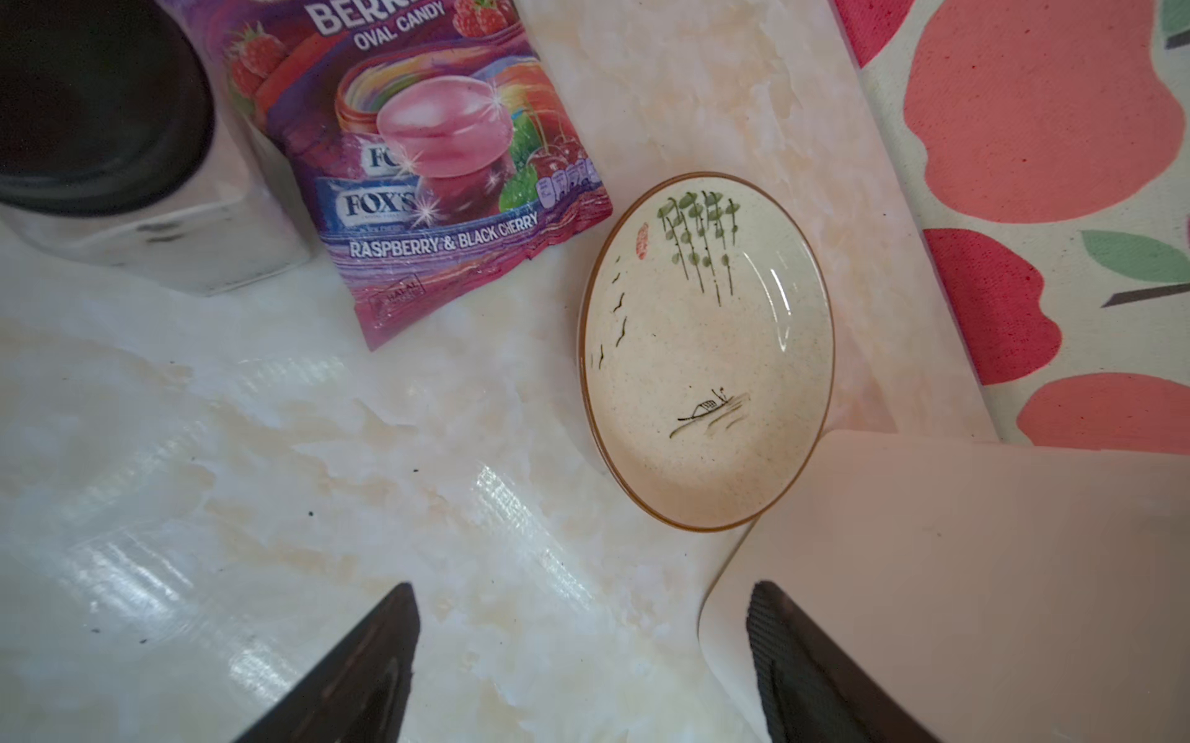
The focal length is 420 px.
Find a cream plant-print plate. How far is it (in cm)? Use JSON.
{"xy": [705, 354], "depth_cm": 24.8}
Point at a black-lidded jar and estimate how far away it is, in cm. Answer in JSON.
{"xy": [103, 128], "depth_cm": 6.6}
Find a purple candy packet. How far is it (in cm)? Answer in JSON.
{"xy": [444, 162], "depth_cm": 15.8}
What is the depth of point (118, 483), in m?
0.14
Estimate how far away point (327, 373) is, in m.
0.17
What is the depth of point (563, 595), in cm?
21.4
